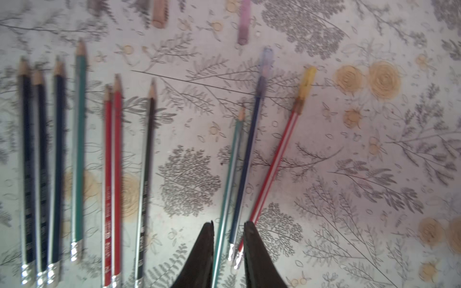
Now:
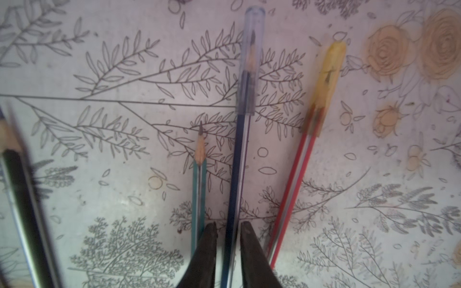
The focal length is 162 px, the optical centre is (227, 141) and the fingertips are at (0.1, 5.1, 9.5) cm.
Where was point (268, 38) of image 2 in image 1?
[281, 64]
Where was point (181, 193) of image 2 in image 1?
[226, 139]
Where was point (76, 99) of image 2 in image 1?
[185, 81]
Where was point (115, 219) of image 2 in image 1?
[188, 147]
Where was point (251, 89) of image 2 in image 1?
[264, 85]
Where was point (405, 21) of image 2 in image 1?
[358, 64]
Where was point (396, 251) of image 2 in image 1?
[368, 215]
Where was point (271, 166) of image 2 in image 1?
[279, 133]
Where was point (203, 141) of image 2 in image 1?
[243, 111]
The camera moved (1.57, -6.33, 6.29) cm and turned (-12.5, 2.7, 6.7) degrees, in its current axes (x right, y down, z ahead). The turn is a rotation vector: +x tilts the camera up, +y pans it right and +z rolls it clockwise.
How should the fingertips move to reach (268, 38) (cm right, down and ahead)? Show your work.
Match in image 1: (281, 64)
Lens distortion: small, but non-square pixels can throw off triangulation
Depth by eye ~ 8.6 cm
Right of the camera ~ 2.2 cm
Down from the camera ~ -5.1 cm
Offset = (right, down, depth) - fingertips = (2.2, -5.1, 8.6) - (0.1, 5.1, 9.5) = (2.1, -10.2, -0.9) cm
Is that point where the fingertips would close? no
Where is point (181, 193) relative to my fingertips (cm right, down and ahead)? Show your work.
Match in image 1: (226, 139)
Lens distortion: small
Without the rotation = (226, 139) rotated by (12.5, -2.7, -6.7) degrees = (216, 104)
Parallax in y = 104 - 193 = -89 px
Pixels from centre = 104 - 141 = -37 px
Depth = (focal length * move down - pixels from centre * move ahead) / parallax = (162 * (-6.33) - (-37) * 6.29) / (-89) = (-1025.46 - (-232.73)) / (-89) = -792.73 / (-89) = 8.9 cm
Right of the camera ~ -2.5 cm
Down from the camera ~ 2.7 cm
Offset = (right, down, depth) - fingertips = (-2.5, 2.7, 8.9) - (0.1, 5.1, 9.5) = (-2.6, -2.4, -0.6) cm
Is that point where the fingertips would close? no
